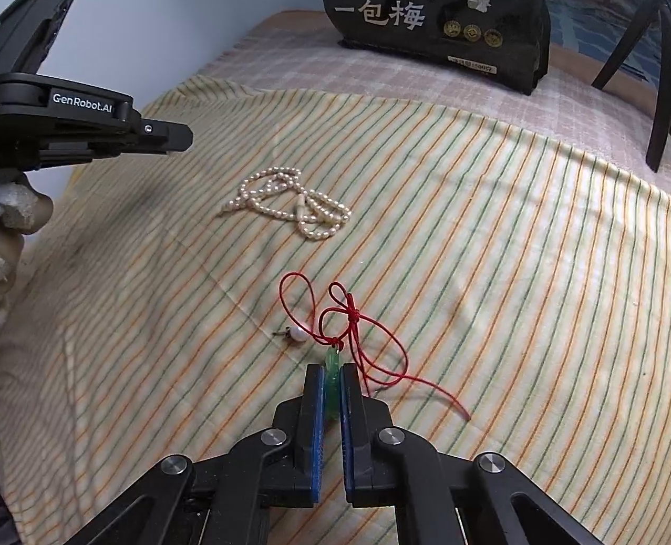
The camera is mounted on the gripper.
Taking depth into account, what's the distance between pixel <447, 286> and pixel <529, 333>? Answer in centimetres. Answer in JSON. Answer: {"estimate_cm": 4.3}
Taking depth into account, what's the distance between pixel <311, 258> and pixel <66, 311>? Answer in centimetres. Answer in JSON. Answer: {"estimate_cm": 19.8}
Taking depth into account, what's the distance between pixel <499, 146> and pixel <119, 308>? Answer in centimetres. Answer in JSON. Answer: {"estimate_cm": 26.4}
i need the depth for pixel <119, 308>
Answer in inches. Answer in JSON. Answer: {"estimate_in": 6.8}
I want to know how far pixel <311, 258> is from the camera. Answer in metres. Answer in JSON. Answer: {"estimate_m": 0.161}
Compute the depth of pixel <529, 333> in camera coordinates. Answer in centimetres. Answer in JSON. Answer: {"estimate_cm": 12.0}
